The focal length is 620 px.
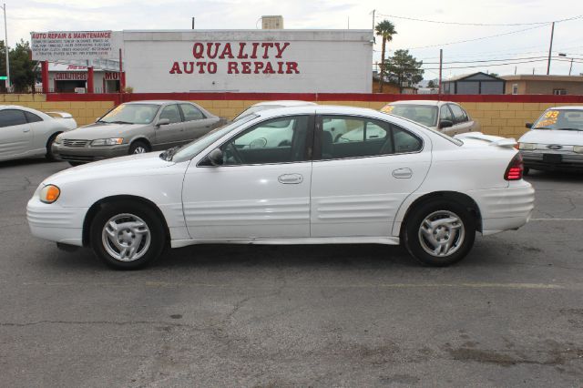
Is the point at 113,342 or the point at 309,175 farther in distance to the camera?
the point at 309,175

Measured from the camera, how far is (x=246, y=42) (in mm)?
25688

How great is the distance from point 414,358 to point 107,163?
366 cm

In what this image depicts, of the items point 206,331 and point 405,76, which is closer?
point 206,331

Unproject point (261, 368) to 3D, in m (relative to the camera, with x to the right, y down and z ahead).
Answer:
(-0.18, 1.05, 3.73)

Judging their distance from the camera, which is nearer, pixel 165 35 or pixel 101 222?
pixel 101 222

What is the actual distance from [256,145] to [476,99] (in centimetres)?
1512

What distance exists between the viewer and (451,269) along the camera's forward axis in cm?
582

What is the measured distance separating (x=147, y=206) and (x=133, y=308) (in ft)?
3.75

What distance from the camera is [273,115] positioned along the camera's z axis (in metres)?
5.77

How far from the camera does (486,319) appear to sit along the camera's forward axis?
454 cm

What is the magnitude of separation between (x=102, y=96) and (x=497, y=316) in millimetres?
17213

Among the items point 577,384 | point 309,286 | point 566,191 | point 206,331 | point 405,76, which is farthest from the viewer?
point 405,76

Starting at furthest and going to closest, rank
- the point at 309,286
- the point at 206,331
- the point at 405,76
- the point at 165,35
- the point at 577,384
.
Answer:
the point at 405,76 → the point at 165,35 → the point at 309,286 → the point at 206,331 → the point at 577,384

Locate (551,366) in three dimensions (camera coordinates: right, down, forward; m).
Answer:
(1.58, 1.05, 3.77)

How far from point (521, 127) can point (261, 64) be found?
11.1m

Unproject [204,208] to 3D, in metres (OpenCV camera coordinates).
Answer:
(-0.79, 0.13, 5.59)

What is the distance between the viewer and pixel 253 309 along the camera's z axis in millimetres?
4746

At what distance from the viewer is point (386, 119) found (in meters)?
5.82

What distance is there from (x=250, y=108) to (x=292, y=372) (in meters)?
11.3

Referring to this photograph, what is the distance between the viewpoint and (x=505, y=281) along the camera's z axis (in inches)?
215

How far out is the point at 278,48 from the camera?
84.4 ft

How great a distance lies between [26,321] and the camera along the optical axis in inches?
176
